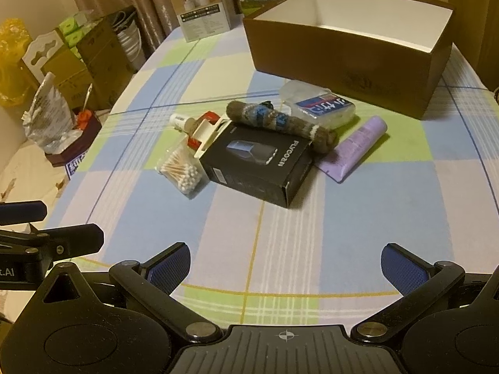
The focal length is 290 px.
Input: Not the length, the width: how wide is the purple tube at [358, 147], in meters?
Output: About 0.034m, judging by the image.
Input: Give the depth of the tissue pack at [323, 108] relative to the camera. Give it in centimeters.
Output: Estimated at 39.2cm.
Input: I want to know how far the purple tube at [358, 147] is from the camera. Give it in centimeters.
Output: That's 36.8cm.
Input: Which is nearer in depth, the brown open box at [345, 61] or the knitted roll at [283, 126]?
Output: The nearer one is the knitted roll.
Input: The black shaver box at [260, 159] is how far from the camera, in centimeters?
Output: Somewhere near 34.7cm.
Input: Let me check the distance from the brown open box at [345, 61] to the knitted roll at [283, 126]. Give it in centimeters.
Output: Straight line: 15.9cm.
